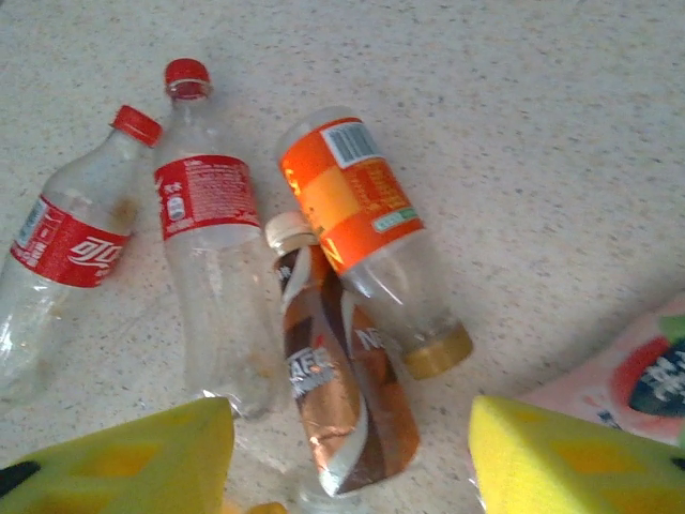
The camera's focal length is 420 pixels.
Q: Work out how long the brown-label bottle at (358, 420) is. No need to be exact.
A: I'd say 13 cm.
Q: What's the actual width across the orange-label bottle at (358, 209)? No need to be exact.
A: Around 5 cm across.
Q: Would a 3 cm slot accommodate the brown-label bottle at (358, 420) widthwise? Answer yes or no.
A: no
